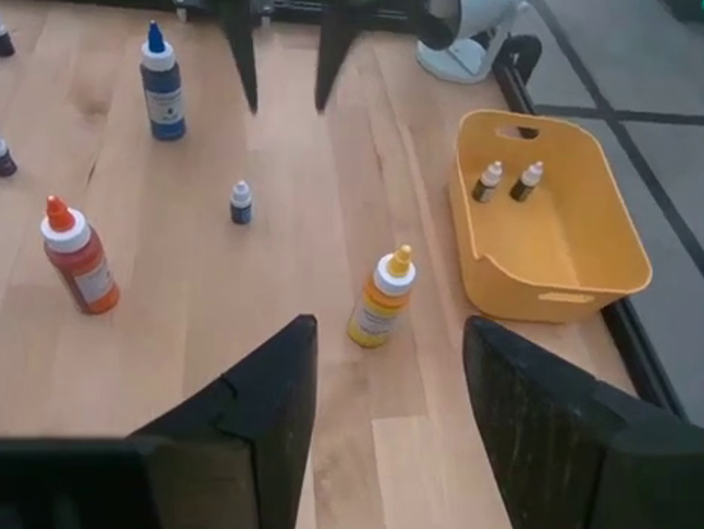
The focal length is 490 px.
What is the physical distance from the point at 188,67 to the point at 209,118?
0.303 feet

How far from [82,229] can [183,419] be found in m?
0.299

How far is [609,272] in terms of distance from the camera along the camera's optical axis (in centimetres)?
43.9

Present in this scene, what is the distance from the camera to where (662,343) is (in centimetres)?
151.8

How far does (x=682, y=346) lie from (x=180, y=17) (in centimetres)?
163.1

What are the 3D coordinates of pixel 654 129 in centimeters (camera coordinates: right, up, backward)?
(134.2, 59.8, -219.6)

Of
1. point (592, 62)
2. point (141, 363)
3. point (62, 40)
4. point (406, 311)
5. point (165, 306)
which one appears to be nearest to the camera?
point (141, 363)

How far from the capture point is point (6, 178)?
434 mm

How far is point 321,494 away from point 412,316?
0.166 m

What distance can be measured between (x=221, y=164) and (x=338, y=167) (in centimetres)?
12.0

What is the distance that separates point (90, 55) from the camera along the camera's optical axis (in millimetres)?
546

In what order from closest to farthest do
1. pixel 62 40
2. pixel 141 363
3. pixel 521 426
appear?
1. pixel 521 426
2. pixel 141 363
3. pixel 62 40

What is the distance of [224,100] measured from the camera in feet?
1.792

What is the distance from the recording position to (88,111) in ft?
1.636

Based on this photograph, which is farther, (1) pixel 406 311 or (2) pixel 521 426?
(1) pixel 406 311

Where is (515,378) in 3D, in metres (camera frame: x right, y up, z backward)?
(0.026, -0.018, -0.079)

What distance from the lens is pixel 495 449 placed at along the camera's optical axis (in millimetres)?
88

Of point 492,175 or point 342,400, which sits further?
point 492,175

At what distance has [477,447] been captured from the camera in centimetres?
38.1

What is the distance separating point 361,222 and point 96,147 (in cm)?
27.2

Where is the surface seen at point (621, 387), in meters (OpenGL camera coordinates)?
(0.235, -0.107, -0.434)

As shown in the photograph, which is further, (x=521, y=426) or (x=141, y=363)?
(x=141, y=363)

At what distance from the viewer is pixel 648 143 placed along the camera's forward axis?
2.128 meters
